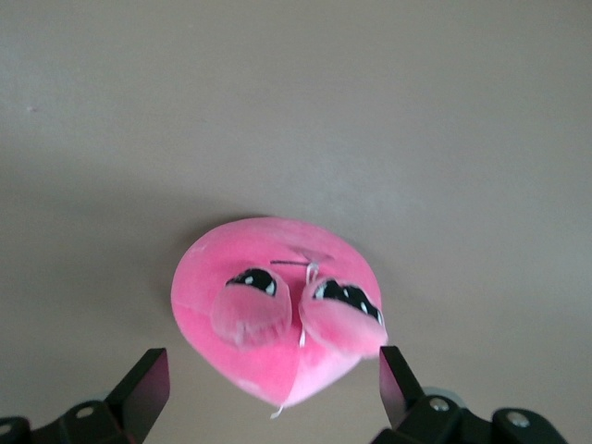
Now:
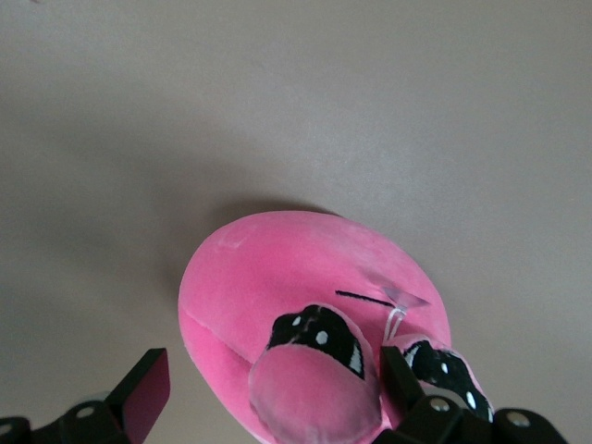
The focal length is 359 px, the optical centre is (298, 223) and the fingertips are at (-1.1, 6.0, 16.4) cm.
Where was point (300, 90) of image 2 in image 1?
[237, 132]
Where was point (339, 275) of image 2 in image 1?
[272, 251]
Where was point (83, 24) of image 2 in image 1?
[70, 118]
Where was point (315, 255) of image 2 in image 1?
[255, 242]
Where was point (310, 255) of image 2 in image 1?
[251, 243]
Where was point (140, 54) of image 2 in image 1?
[114, 131]
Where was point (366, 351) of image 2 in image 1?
[280, 284]
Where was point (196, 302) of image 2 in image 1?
[181, 292]
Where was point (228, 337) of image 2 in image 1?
[203, 307]
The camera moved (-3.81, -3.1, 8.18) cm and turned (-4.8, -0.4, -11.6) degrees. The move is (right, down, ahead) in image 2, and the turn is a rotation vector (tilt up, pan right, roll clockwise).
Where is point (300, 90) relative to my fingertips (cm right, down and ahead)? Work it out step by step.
In image 1: (237, 132)
Lens distortion: small
Without the rotation = (237, 132) rotated by (4.8, 0.4, 11.6) degrees = (261, 89)
Parallax in x = 261 − 300 = -39 px
Pixels from centre = 261 − 298 = -37 px
Depth = (focal length × move right − pixels from centre × move ahead) ÷ parallax = (359 × (-3.81) − (-37) × 8.18) ÷ (-39) = (-1367.79 − (-302.66)) ÷ (-39) = -1065.13 ÷ (-39) = 27.3 cm
Right of the camera = (x − centre x) × depth ÷ focal length = (300 − 298) × 27.3 ÷ 359 = 0.2 cm
Down from the camera = (y − centre y) × depth ÷ focal length = (90 − 223) × 27.3 ÷ 359 = -10.1 cm
Offset = (right, down, depth) − fingertips = (0.2, -10.1, 27.3) − (-1.1, 6.0, 16.4) = (1.3, -16.1, 10.9) cm
Would closing now pinch that exact spot? no
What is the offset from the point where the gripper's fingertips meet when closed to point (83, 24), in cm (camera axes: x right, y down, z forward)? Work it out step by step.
In image 1: (70, 118)
Lens distortion: small
Without the rotation = (70, 118) rotated by (4.8, 0.4, 11.6) degrees = (95, 40)
Parallax in y = 40 − 24 = 16 px
Pixels from centre = 40 − 223 = -183 px
Depth = (focal length × move down − pixels from centre × move ahead) ÷ parallax = (359 × (-3.1) − (-183) × 8.18) ÷ 16 = (-1112.9 − (-1496.94)) ÷ 16 = 384.04 ÷ 16 = 24.0 cm
Right of the camera ≈ -14.6 cm
Down from the camera ≈ -13.5 cm
Offset = (right, down, depth) − fingertips = (-14.6, -13.5, 24.0) − (-1.1, 6.0, 16.4) = (-13.5, -19.5, 7.6) cm
Would closing now pinch that exact spot? no
